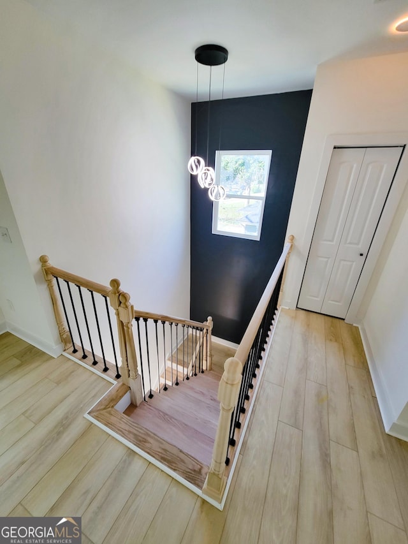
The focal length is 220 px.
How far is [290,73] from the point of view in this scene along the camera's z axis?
7.67 feet

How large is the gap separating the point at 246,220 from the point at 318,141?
5.10 ft

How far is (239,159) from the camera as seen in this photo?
347 cm

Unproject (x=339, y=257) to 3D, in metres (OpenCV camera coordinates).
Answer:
(1.64, -0.18, 2.65)

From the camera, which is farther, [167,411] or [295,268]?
[295,268]

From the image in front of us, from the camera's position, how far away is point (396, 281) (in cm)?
200

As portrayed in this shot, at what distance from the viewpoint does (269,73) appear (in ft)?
7.63

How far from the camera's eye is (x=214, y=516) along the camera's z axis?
3.67ft

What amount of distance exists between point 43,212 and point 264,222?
9.59 feet

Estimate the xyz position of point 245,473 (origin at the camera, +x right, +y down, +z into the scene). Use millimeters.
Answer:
(244, 1177, 1283)

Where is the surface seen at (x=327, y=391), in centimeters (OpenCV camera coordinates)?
(102, 99, 182)

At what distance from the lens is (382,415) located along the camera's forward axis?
1.62 meters

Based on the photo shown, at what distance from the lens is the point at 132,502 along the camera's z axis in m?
1.17

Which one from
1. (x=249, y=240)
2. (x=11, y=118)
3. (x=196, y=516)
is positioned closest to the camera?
(x=196, y=516)

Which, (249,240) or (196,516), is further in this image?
(249,240)

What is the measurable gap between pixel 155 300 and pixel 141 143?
2192 mm

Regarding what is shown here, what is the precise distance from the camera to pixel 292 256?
2.85 metres

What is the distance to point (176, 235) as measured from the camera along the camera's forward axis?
3748 millimetres

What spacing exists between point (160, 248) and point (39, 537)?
9.43ft

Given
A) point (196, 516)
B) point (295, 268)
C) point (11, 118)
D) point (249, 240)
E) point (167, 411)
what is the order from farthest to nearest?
point (249, 240)
point (295, 268)
point (167, 411)
point (11, 118)
point (196, 516)

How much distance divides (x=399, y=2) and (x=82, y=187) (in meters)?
2.54

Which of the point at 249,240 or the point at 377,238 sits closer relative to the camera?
the point at 377,238

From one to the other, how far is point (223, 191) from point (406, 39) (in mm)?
1768
